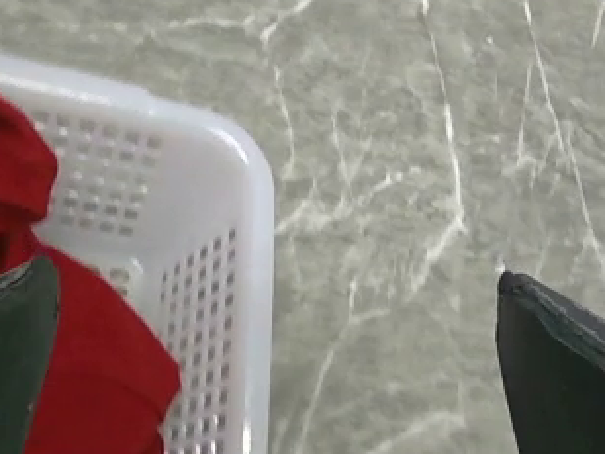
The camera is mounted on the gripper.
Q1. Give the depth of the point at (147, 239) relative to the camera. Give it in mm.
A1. 402

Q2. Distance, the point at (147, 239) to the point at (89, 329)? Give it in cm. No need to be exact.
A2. 8

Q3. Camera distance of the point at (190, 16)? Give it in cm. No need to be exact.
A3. 50

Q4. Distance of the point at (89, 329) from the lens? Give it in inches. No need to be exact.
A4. 13

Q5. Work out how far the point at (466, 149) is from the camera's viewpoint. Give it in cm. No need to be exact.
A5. 54

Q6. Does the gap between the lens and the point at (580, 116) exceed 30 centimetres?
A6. Yep.

